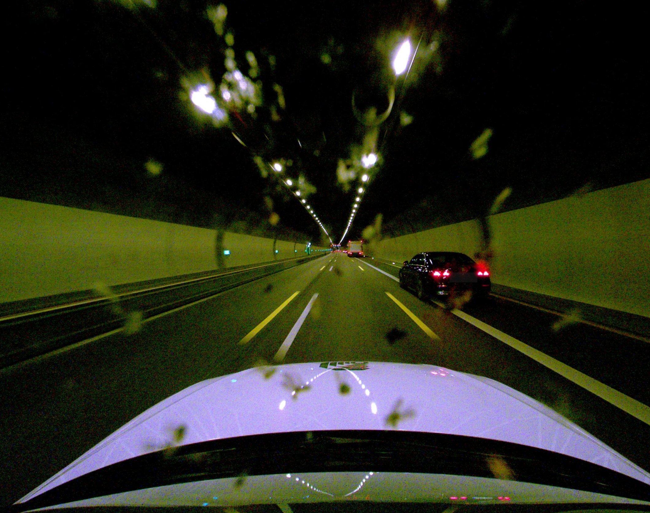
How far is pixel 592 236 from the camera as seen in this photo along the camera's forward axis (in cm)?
776

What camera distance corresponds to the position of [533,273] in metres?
10.2

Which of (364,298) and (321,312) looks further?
(364,298)

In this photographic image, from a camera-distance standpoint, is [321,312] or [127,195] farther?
[127,195]

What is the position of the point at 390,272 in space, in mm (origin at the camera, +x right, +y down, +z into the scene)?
(4284, 1059, 19322)

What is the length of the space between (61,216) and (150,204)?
4.40 m

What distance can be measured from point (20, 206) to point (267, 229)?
28160 millimetres

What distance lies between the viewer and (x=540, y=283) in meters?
9.75

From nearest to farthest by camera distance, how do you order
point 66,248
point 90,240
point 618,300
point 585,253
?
point 618,300, point 585,253, point 66,248, point 90,240

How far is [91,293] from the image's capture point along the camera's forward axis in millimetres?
11199

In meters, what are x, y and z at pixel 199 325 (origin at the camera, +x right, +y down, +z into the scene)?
(-2.59, 1.42, 6.43)

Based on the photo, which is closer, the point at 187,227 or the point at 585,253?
the point at 585,253

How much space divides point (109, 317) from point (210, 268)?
669 inches

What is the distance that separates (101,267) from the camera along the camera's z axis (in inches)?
504

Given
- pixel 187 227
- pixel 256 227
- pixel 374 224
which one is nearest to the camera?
pixel 187 227

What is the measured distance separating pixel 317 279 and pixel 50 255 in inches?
414

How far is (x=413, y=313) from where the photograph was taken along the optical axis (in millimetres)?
7019

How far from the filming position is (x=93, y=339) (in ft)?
18.5

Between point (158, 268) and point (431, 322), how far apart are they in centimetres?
1522

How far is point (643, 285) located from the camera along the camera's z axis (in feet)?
20.8

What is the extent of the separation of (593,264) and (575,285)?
79 cm

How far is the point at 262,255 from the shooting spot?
123 ft

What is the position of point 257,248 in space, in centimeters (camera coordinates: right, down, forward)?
(-789, -96, 3586)
